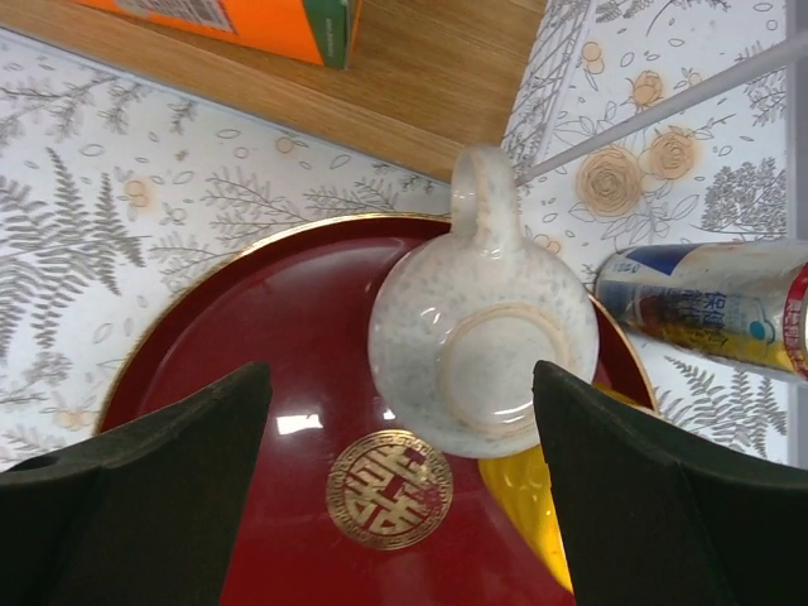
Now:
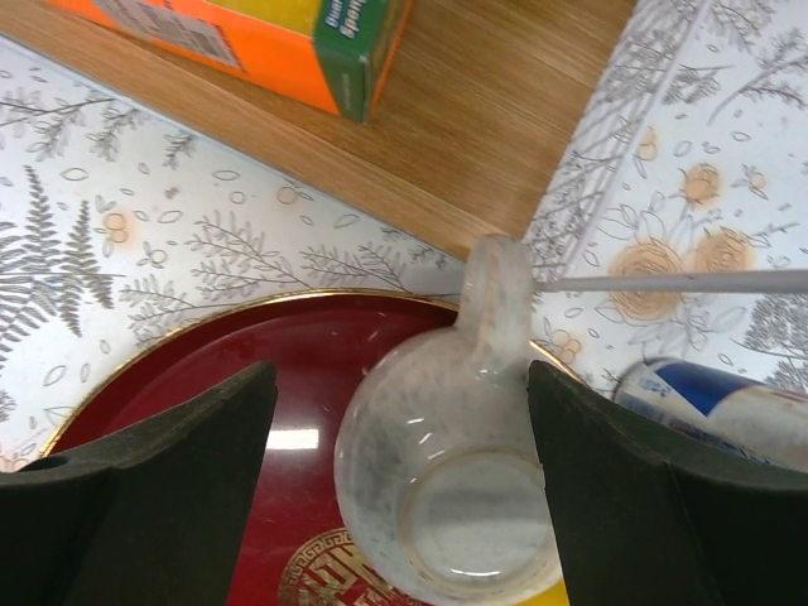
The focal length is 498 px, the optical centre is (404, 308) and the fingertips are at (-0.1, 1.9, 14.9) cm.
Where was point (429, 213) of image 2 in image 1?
[413, 143]
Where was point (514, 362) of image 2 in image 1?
[511, 239]
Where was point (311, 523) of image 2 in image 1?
[347, 431]
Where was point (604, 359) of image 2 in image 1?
[581, 255]
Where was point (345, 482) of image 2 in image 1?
[384, 365]
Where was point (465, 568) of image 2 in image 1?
[496, 410]
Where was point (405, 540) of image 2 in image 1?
[444, 397]
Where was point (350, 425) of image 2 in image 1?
[380, 317]
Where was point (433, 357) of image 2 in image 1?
[443, 248]
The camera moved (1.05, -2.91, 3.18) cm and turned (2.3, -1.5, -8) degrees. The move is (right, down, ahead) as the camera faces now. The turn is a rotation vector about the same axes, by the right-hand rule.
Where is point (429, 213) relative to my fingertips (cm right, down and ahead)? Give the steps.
Match in image 1: (413, 143)
Lens distortion: small
With the camera's turn undone = (413, 143) rotated by (-2.3, 1.5, 8) degrees = (447, 168)
Disparity in y = 168 - 213 = -45 px
Pixels from centre = 168 - 308 = -140 px
Depth = (focal length · move down - pixels from centre · move ahead) / disparity = (498 · (-2.91) - (-140) · 3.18) / (-45) = (-1449.18 - (-445.2)) / (-45) = -1003.98 / (-45) = 22.3 cm
Right of the camera = (x - centre x) · depth / focal length = (429 - 404) · 22.3 / 498 = 1.1 cm
Down from the camera = (y - centre y) · depth / focal length = (213 - 308) · 22.3 / 498 = -4.3 cm
Offset = (right, down, depth) - fingertips = (1.1, -4.3, 22.3) - (-0.1, 1.9, 14.9) = (1.2, -6.2, 7.4) cm
Between the fingers? no
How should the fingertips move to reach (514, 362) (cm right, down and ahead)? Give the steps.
Match in image 1: (511, 239)
Lens distortion: small
With the camera's turn undone = (511, 239) rotated by (-2.3, 1.5, 8) degrees = (531, 275)
Disparity in y = 275 - 362 = -87 px
Pixels from centre = 275 - 308 = -33 px
Depth = (focal length · move down - pixels from centre · move ahead) / disparity = (498 · (-2.91) - (-33) · 3.18) / (-87) = (-1449.18 - (-104.94)) / (-87) = -1344.24 / (-87) = 15.5 cm
Right of the camera = (x - centre x) · depth / focal length = (514 - 404) · 15.5 / 498 = 3.4 cm
Down from the camera = (y - centre y) · depth / focal length = (362 - 308) · 15.5 / 498 = 1.7 cm
Offset = (right, down, depth) - fingertips = (3.4, 1.7, 15.5) - (-0.1, 1.9, 14.9) = (3.5, -0.2, 0.6) cm
Between the fingers? maybe
